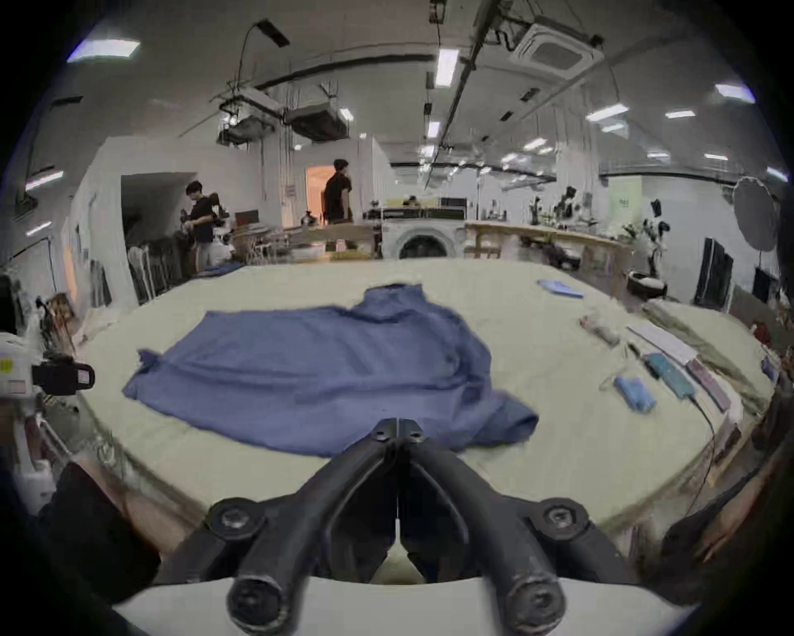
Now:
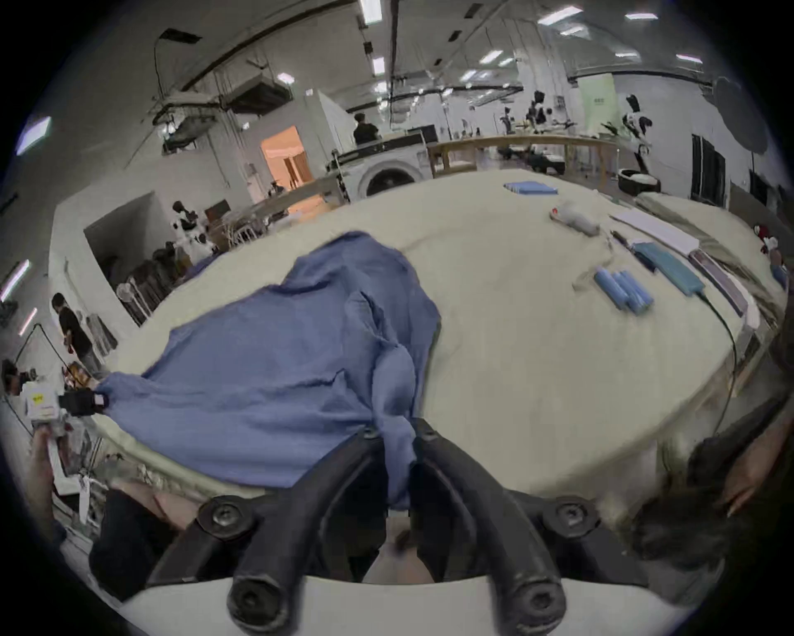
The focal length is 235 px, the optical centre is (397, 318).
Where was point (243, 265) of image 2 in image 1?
[278, 287]
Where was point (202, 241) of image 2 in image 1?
[225, 242]
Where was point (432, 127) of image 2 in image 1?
[464, 201]
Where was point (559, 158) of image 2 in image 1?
[576, 255]
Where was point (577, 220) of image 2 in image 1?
[602, 330]
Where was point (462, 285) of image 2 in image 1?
[516, 374]
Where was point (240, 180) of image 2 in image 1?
[277, 198]
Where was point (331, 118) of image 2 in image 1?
[376, 167]
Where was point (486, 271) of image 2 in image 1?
[533, 365]
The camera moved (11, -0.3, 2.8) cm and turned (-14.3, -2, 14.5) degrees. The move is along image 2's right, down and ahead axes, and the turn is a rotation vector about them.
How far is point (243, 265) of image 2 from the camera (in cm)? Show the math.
In image 1: (278, 287)
Lens distortion: too large to triangulate
Depth ≈ 69.1 cm
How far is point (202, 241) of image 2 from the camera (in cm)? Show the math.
In image 1: (225, 242)
Lens distortion: too large to triangulate
Depth ≈ 286.7 cm
